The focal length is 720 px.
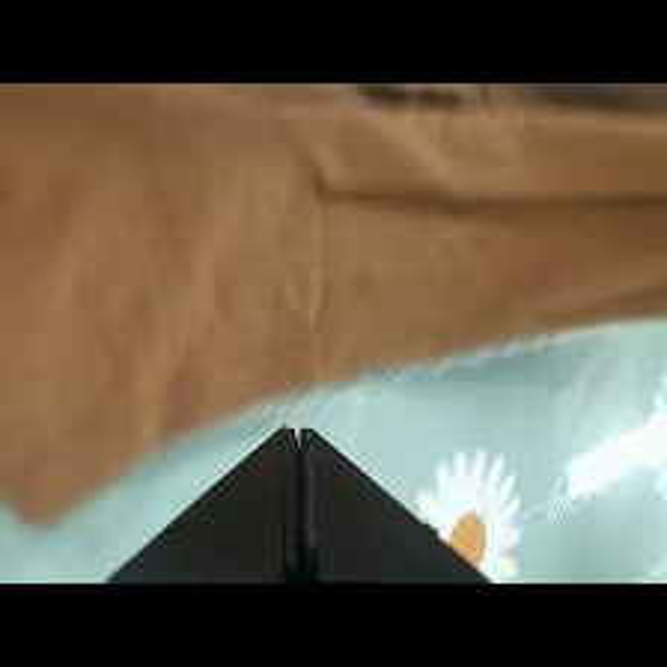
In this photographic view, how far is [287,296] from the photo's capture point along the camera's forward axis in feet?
1.10

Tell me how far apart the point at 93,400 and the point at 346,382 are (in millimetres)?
133

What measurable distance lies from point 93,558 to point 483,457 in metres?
0.25

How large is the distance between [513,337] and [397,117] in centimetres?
16.1

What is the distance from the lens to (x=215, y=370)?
31.1cm

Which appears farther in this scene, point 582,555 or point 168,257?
point 582,555

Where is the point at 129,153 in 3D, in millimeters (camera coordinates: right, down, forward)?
(-71, -75, 281)

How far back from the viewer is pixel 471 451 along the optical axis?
0.43 m

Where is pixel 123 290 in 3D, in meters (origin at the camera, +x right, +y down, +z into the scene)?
(-0.074, -0.022, 0.282)

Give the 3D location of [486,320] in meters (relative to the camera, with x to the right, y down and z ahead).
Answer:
(0.107, -0.015, 0.435)

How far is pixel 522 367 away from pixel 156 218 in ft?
0.89

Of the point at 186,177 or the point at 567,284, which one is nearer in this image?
the point at 186,177

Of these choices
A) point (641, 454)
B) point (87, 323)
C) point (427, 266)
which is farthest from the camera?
point (641, 454)

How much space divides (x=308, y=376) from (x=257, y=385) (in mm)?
30

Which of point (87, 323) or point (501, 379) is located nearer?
point (87, 323)

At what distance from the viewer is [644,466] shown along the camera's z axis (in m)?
0.58

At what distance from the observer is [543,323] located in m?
0.47

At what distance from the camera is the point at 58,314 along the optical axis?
26.5cm

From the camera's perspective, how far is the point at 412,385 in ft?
1.29

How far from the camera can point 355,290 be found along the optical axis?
0.36 m

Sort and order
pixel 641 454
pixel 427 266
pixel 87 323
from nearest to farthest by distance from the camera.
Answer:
pixel 87 323 → pixel 427 266 → pixel 641 454

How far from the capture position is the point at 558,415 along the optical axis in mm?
491

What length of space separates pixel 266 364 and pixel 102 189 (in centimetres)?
10.6
